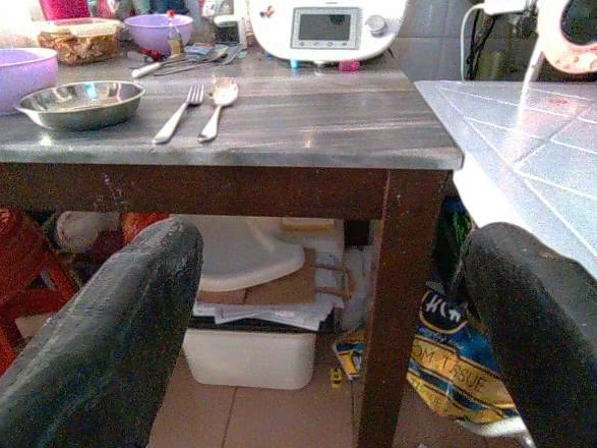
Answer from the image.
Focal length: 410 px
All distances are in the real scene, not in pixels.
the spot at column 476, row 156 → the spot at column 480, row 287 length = 32.8 cm
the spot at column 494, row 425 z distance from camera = 68.0 cm
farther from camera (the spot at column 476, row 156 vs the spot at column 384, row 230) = the spot at column 384, row 230
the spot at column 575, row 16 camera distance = 57.4 cm
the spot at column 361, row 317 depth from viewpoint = 94.3 cm
